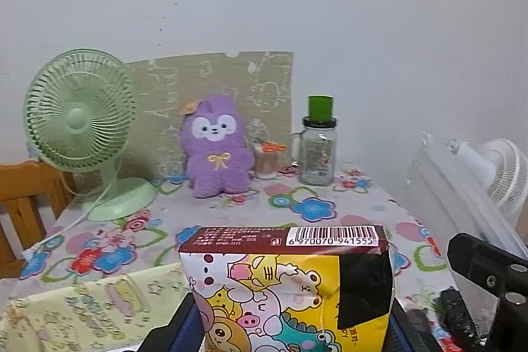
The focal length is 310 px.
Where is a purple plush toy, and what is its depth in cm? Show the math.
Pixel: (211, 135)
Opposite edges: (184, 151), (244, 141)
Size in pixels = √((244 − 184)² + (151 − 141)²) = 61 px
Actual size ≈ 12.7 cm
Distance = focal length × actual size / size in pixels = 310 × 12.7 / 61 = 64.5 cm
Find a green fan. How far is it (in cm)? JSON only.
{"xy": [80, 106], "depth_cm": 38.2}
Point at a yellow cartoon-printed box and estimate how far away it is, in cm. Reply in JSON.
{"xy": [287, 294], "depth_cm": 10.1}
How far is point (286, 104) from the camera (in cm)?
70.7
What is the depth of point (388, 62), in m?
0.708
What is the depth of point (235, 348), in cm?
10.9
